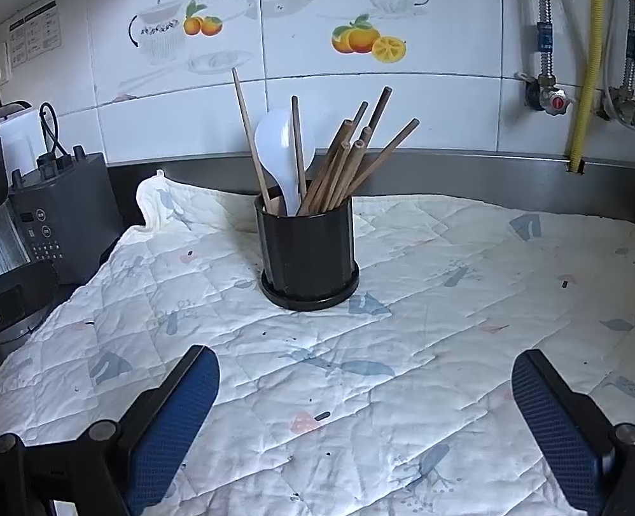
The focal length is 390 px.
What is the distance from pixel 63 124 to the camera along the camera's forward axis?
0.616 meters

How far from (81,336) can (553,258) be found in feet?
1.982

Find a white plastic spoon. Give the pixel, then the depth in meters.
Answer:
(276,155), 0.442 meters

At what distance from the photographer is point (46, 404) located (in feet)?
1.014

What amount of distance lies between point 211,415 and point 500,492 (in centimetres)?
23.4

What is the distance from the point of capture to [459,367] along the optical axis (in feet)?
1.070

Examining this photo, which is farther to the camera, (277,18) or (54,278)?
(277,18)

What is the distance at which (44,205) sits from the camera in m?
0.441

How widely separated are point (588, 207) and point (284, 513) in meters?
0.568

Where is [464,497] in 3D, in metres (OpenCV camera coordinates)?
(0.095, 0.166, 0.218)

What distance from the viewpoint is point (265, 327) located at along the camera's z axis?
40.1cm

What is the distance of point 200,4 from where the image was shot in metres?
0.471

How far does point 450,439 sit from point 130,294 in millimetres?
414

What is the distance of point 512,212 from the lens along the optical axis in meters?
0.501

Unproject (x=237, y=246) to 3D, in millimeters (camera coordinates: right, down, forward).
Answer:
(-115, -16, 554)

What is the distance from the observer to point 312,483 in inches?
9.66

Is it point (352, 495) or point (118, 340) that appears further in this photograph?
point (118, 340)

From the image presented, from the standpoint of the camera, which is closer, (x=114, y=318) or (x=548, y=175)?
(x=114, y=318)
